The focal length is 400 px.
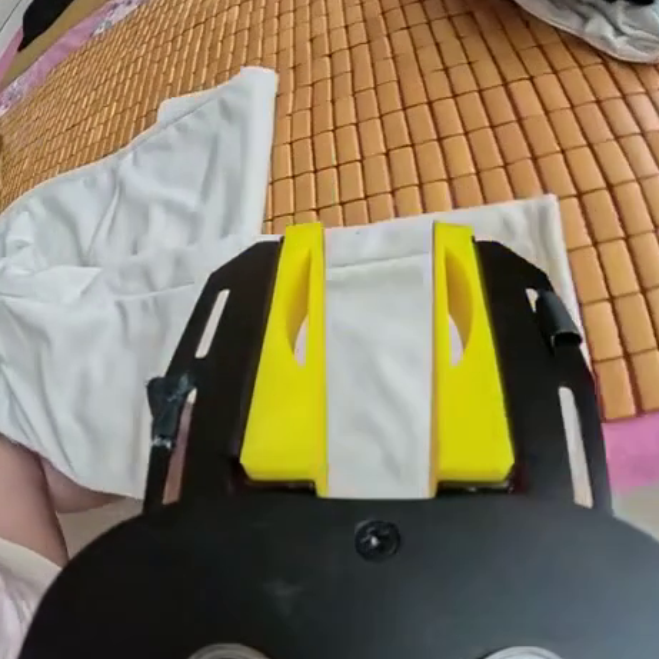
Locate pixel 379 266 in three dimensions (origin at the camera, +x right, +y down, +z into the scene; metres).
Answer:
(0.042, -0.053, 0.339)

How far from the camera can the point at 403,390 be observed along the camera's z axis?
319 millimetres

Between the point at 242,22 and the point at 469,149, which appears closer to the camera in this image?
the point at 469,149

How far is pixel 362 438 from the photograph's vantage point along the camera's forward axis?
0.329 meters

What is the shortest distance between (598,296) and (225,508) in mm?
300

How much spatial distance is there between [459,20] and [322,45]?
178mm

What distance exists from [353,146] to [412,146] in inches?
2.41

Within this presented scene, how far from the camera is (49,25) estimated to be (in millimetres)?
1080

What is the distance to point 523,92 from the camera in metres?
0.300

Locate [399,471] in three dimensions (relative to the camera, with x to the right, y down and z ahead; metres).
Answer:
(0.052, 0.114, 0.314)

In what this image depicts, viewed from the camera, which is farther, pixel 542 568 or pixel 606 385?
pixel 606 385

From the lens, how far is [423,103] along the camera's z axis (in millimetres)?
346

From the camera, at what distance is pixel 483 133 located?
1.032 feet

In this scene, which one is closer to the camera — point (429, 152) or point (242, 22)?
point (429, 152)

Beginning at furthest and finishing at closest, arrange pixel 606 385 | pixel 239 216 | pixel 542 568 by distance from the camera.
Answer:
1. pixel 239 216
2. pixel 606 385
3. pixel 542 568

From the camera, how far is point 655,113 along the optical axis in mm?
243

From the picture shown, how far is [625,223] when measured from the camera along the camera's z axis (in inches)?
10.01

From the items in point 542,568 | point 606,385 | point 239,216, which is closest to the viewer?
point 542,568

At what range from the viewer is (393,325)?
32.8 centimetres

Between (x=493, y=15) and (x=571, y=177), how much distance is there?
22.7 cm

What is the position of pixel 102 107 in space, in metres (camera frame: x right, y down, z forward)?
(-0.459, -0.395, 0.639)

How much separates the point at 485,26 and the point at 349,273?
31.1cm

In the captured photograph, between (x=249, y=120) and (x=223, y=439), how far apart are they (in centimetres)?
44.2
